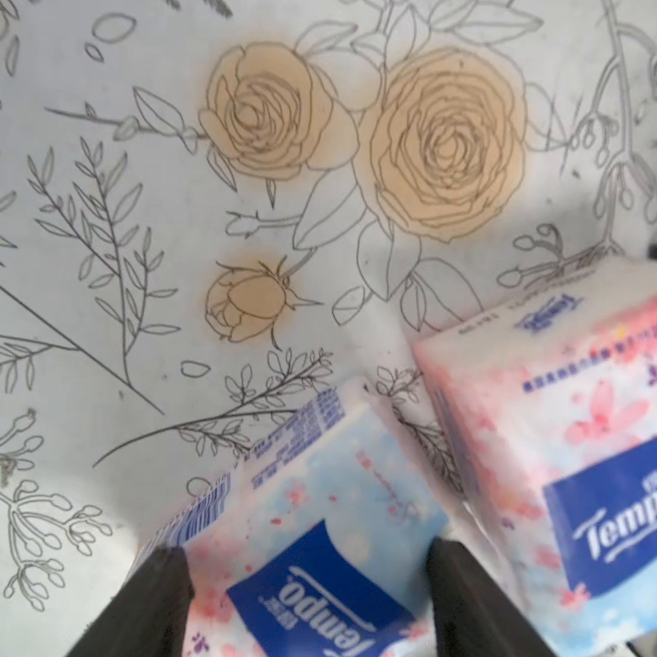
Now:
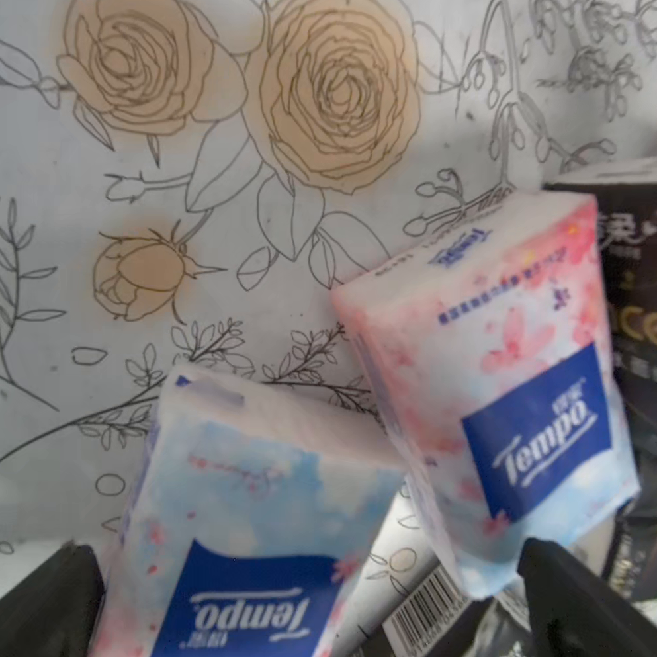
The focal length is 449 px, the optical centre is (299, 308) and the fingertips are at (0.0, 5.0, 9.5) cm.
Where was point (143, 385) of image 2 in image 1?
[238, 401]
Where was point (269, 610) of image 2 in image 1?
[340, 627]
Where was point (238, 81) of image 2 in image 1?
[351, 134]
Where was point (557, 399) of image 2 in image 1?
[648, 476]
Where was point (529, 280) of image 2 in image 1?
[621, 354]
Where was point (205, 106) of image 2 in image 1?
[319, 156]
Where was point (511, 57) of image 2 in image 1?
[625, 118]
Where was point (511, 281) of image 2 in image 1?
[601, 354]
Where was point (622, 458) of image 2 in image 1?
out of view
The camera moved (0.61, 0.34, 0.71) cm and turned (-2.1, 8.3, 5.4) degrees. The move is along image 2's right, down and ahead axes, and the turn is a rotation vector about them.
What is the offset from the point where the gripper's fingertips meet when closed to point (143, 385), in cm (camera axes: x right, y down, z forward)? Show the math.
Match in image 1: (238, 401)
Lens distortion: small
With the camera's turn undone = (238, 401) rotated by (2.1, -8.3, -5.4) degrees = (179, 395)
Disparity in x = 179 - 143 = 36 px
Pixels from centre = 179 - 299 = -120 px
Depth = (focal length * move right - pixels from centre * move ahead) / disparity = (449 * 0.61 - (-120) * 0.71) / 36 = (273.89 - (-85.2)) / 36 = 359.09 / 36 = 10.0 cm
Right of the camera = (x - centre x) * depth / focal length = (143 - 299) * 10.0 / 449 = -3.5 cm
Down from the camera = (y - centre y) * depth / focal length = (385 - 308) * 10.0 / 449 = 1.7 cm
From the fingertips = (right, down, depth) - fingertips = (-3.5, 1.7, 10.0) - (0.0, 5.0, 9.5) = (-3.5, -3.3, 0.5) cm
If I closed now, would that point be between the fingertips? no
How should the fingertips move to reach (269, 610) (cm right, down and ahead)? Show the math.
Match in image 1: (340, 627)
Lens distortion: small
With the camera's turn undone = (340, 627) rotated by (2.1, -8.3, -5.4) degrees = (303, 599)
Disparity in x = 303 - 269 = 34 px
Pixels from centre = 303 - 299 = 4 px
Depth = (focal length * move right - pixels from centre * move ahead) / disparity = (449 * 0.61 - 4 * 0.71) / 34 = (273.89 - 2.84) / 34 = 271.05 / 34 = 8.0 cm
Right of the camera ≈ -0.5 cm
Down from the camera ≈ 5.0 cm
From the fingertips = (right, down, depth) - fingertips = (-0.5, 5.0, 8.0) - (0.0, 5.0, 9.5) = (-0.5, 0.0, -1.5) cm
If I closed now, would that point be between the fingertips? yes
